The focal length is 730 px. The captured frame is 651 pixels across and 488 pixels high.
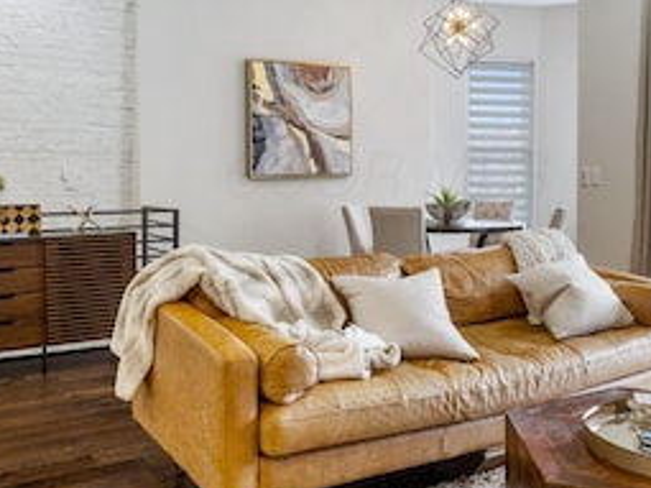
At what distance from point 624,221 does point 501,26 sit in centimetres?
365

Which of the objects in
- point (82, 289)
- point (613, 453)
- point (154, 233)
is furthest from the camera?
point (154, 233)

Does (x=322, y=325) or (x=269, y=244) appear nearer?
(x=322, y=325)

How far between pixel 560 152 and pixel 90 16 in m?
4.79

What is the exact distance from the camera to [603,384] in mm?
3195

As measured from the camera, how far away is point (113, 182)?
18.3 ft

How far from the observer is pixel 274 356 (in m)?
2.43

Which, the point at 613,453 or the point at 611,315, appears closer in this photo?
the point at 613,453

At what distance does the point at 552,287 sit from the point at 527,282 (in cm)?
16

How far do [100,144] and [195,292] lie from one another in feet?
9.61

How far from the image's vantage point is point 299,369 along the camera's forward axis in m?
2.43

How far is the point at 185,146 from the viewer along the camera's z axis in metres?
5.70

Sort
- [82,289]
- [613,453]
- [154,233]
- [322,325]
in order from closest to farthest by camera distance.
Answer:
[613,453] → [322,325] → [82,289] → [154,233]

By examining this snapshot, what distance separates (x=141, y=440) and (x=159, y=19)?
3319mm

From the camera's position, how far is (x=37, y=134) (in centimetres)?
526

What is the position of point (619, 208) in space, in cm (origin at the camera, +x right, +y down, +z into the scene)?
(189, -24, 455)

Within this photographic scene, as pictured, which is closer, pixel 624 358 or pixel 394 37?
pixel 624 358

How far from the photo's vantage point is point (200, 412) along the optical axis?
99.7 inches

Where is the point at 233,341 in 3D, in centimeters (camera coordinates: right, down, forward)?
(-29, 31, 250)

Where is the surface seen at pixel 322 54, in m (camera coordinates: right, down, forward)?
(-0.01, -1.65, 6.21)

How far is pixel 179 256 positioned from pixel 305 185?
3306mm

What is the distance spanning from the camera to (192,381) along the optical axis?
2581 millimetres

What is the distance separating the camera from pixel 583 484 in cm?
180
